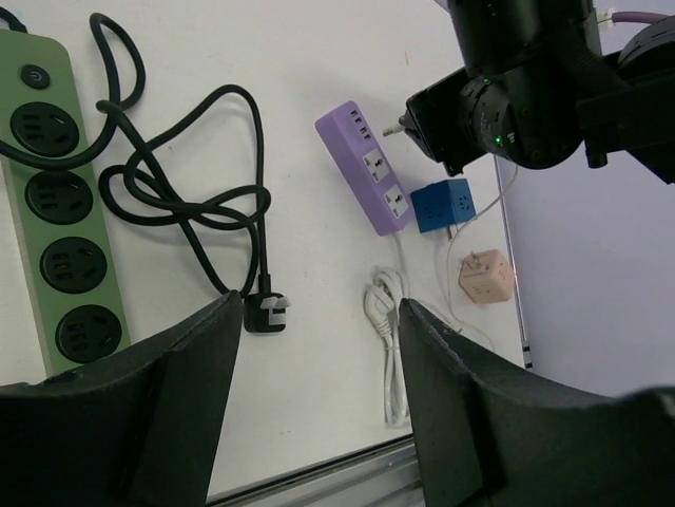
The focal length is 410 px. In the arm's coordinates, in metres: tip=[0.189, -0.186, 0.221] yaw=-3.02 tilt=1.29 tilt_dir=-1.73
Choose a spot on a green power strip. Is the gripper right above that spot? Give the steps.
Green power strip: at (53, 202)
Going straight down, the gripper lands at: (127, 340)
Error right in the picture ≈ -0.065 m
Error up in the picture ≈ 0.079 m
Picture right, in the arm's axes = (cos(yaw), sin(yaw)) = (cos(-3.02), sin(-3.02)) = (-0.993, -0.121)
Picture up, in the arm's axes = (-sin(yaw), cos(yaw)) = (0.121, -0.993)
Move = error right · picture right + error up · picture up = -0.065 · (-0.993, -0.121) + 0.079 · (0.121, -0.993) = (0.074, -0.071) m
New position = tip + move = (0.189, -0.186) + (0.074, -0.071) = (0.263, -0.257) m
Length of the move = √(0.074² + (-0.071)²) = 0.103 m
Lined up (within 0.02 m)? 0.103 ≥ 0.02, so no
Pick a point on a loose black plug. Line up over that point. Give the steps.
Loose black plug: at (266, 313)
Going straight down, the gripper lands at: (127, 340)
Error right in the picture ≈ 0.105 m
Error up in the picture ≈ 0.030 m
Picture right, in the arm's axes = (cos(yaw), sin(yaw)) = (cos(-3.02), sin(-3.02)) = (-0.993, -0.121)
Picture up, in the arm's axes = (-sin(yaw), cos(yaw)) = (0.121, -0.993)
Move = error right · picture right + error up · picture up = 0.105 · (-0.993, -0.121) + 0.030 · (0.121, -0.993) = (-0.101, -0.042) m
New position = tip + move = (0.189, -0.186) + (-0.101, -0.042) = (0.088, -0.228) m
Length of the move = √((-0.101)² + (-0.042)²) = 0.109 m
Lined up before the move (within 0.02 m)? 0.109 ≥ 0.02, so no
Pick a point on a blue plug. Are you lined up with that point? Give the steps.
Blue plug: at (443, 204)
Going straight down, the gripper lands at: (127, 340)
Error right in the picture ≈ 0.342 m
Error up in the picture ≈ 0.195 m
Picture right, in the arm's axes = (cos(yaw), sin(yaw)) = (cos(-3.02), sin(-3.02)) = (-0.993, -0.121)
Picture up, in the arm's axes = (-sin(yaw), cos(yaw)) = (0.121, -0.993)
Move = error right · picture right + error up · picture up = 0.342 · (-0.993, -0.121) + 0.195 · (0.121, -0.993) = (-0.316, -0.235) m
New position = tip + move = (0.189, -0.186) + (-0.316, -0.235) = (-0.127, -0.421) m
Length of the move = √((-0.316)² + (-0.235)²) = 0.394 m
Lined up (within 0.02 m)? 0.394 ≥ 0.02, so no
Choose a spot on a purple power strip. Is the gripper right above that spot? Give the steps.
Purple power strip: at (369, 180)
Going straight down, the gripper lands at: (127, 340)
Error right in the picture ≈ 0.220 m
Error up in the picture ≈ 0.192 m
Picture right, in the arm's axes = (cos(yaw), sin(yaw)) = (cos(-3.02), sin(-3.02)) = (-0.993, -0.121)
Picture up, in the arm's axes = (-sin(yaw), cos(yaw)) = (0.121, -0.993)
Move = error right · picture right + error up · picture up = 0.220 · (-0.993, -0.121) + 0.192 · (0.121, -0.993) = (-0.195, -0.217) m
New position = tip + move = (0.189, -0.186) + (-0.195, -0.217) = (-0.006, -0.403) m
Length of the move = √((-0.195)² + (-0.217)²) = 0.292 m
Lined up (within 0.02 m)? 0.292 ≥ 0.02, so no
